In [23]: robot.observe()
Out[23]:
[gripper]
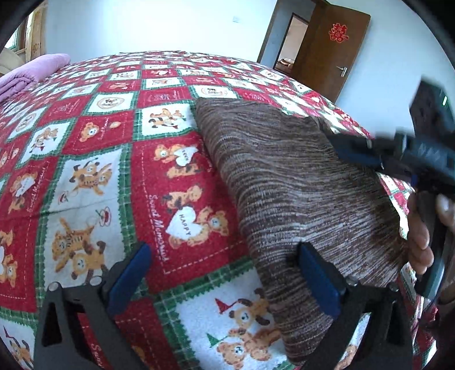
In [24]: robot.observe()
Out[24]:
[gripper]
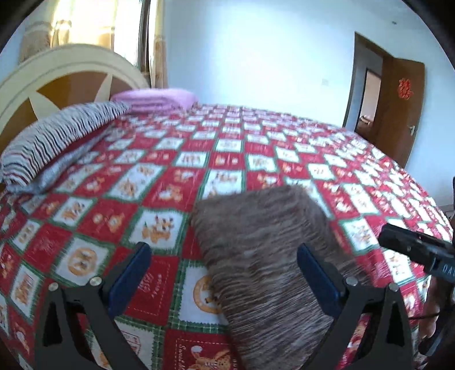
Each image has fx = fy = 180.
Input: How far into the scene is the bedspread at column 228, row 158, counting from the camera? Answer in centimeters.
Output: 48.2
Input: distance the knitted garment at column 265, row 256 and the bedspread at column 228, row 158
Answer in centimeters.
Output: 32.7
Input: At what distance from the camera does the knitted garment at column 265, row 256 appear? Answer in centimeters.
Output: 19.9
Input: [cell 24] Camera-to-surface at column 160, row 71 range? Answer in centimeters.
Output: 136.9
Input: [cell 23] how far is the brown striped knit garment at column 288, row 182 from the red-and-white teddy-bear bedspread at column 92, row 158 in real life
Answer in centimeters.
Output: 19.6
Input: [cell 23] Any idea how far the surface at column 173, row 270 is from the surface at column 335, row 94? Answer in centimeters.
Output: 256.6
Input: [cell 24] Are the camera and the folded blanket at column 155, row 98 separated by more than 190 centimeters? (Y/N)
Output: N
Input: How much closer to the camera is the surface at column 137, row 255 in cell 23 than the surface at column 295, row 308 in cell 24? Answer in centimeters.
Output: 6.1
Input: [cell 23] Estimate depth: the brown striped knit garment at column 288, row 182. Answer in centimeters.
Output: 13.9
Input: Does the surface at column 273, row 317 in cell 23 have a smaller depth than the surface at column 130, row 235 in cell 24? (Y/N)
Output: Y
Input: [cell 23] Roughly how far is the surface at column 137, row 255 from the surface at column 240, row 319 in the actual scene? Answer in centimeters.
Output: 7.5
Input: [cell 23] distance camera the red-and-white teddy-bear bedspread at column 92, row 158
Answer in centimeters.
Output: 14.7
